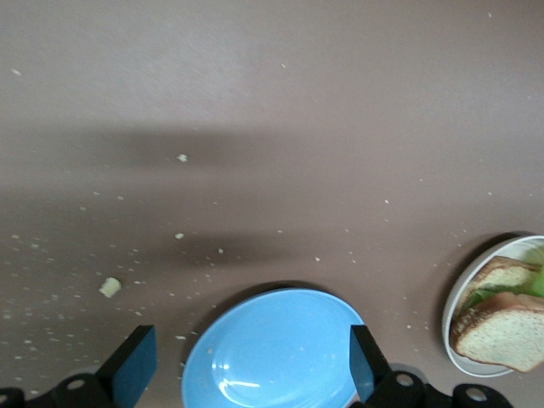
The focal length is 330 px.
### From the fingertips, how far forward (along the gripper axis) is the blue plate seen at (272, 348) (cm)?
17.7 cm

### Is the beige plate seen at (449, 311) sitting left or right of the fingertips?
right

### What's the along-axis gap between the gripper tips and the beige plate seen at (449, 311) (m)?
0.207 m

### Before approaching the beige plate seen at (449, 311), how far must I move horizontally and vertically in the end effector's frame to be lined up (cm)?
21.1 cm to the right and 7.6 cm down

